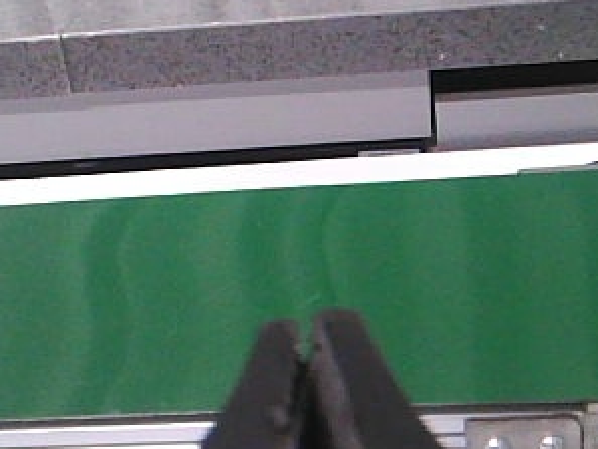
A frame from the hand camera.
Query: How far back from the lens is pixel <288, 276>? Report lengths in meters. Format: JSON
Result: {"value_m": 0.379}
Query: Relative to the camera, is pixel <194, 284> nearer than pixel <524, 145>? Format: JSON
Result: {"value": true}
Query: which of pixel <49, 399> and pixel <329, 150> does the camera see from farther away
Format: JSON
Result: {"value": "pixel <329, 150>"}
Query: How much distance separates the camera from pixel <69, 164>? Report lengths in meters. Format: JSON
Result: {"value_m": 0.651}
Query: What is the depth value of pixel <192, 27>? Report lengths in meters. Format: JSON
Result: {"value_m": 0.586}
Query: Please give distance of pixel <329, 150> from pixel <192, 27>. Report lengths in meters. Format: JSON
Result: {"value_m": 0.120}
